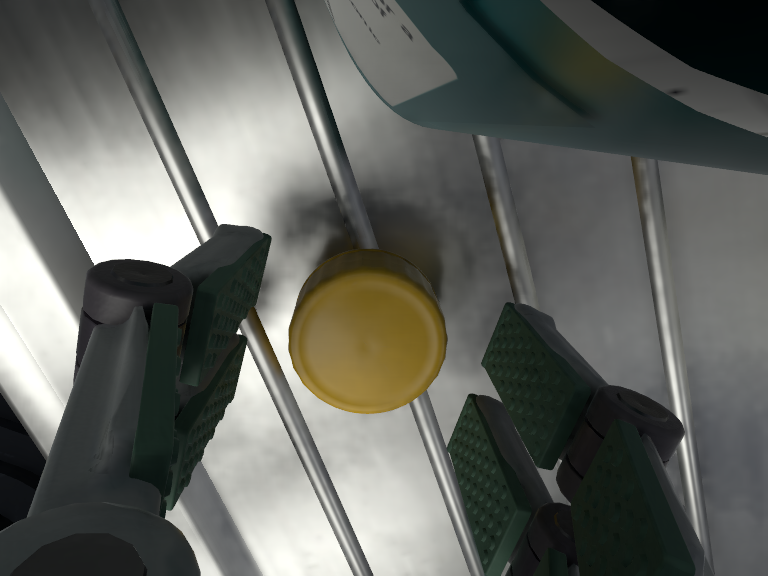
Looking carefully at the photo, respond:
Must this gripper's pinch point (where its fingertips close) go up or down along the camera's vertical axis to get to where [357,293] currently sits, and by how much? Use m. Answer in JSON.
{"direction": "up", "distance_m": 0.021}

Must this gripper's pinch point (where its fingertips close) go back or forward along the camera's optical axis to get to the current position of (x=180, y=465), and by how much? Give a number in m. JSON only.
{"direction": "back", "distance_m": 0.029}

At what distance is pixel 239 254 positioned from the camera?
0.11 metres

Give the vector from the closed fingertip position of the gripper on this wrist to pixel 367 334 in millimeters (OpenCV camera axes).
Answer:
(0, -9, 15)

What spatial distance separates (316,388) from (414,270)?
0.151 ft

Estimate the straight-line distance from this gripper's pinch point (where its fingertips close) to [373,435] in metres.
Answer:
0.06

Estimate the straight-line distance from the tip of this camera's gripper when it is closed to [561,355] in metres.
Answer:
0.05

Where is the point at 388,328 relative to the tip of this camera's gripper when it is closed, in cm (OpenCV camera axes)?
(0.6, -1.1, 1.5)

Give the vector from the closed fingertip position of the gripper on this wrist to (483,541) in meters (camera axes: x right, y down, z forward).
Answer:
(0.027, 0.036, -0.013)

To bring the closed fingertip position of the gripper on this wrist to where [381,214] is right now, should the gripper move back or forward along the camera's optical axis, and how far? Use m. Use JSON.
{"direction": "forward", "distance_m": 0.028}

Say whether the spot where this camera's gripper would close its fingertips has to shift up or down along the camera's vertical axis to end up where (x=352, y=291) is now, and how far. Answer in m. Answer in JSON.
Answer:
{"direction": "up", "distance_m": 0.021}

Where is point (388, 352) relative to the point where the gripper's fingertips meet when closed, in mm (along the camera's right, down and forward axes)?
(6, -4, 17)

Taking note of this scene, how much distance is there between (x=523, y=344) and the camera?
0.397 feet

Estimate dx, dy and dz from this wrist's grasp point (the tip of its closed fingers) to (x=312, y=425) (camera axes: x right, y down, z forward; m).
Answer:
(-0.021, 0.027, 0.052)

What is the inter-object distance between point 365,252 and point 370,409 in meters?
0.05

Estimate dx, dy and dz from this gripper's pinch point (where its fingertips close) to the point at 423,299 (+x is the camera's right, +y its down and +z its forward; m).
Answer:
(0.016, -0.019, 0.012)

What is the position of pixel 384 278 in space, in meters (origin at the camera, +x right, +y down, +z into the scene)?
(0.000, -0.003, 0.137)

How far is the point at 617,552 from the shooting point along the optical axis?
67 millimetres

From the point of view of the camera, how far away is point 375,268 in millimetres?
138

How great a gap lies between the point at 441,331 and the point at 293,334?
4.2 cm
